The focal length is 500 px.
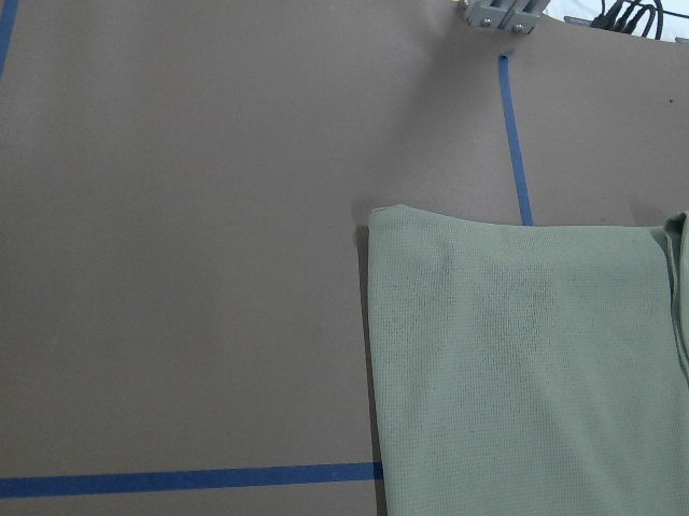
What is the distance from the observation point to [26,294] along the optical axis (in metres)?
0.300

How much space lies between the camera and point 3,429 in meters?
0.274

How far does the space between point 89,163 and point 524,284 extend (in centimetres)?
32.2

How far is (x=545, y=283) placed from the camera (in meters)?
0.386

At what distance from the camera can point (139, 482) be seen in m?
0.280

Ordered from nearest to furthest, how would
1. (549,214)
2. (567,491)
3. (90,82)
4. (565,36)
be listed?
(567,491) < (90,82) < (549,214) < (565,36)

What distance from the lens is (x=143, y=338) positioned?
0.306 metres

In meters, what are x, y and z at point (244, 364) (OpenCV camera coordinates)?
(-0.063, 0.065, 0.314)

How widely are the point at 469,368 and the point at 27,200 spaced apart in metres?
0.312

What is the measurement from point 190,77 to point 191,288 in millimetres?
166

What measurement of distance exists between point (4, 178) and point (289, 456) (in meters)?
0.252

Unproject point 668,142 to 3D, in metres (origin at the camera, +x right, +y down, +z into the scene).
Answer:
(0.307, -0.113, 0.473)

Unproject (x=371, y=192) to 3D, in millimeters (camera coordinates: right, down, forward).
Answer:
(20, -52, 379)

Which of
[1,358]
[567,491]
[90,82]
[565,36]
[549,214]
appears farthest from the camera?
[565,36]

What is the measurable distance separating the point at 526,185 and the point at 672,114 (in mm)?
202

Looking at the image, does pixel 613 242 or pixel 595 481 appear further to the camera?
pixel 613 242

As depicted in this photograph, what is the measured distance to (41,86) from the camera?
347mm

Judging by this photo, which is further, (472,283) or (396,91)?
(396,91)

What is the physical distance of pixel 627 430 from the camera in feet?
1.168

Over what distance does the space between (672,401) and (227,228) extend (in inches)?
13.81

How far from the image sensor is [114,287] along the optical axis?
0.313 metres

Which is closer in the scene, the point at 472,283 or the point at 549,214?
the point at 472,283

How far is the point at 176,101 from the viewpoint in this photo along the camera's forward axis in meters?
0.367
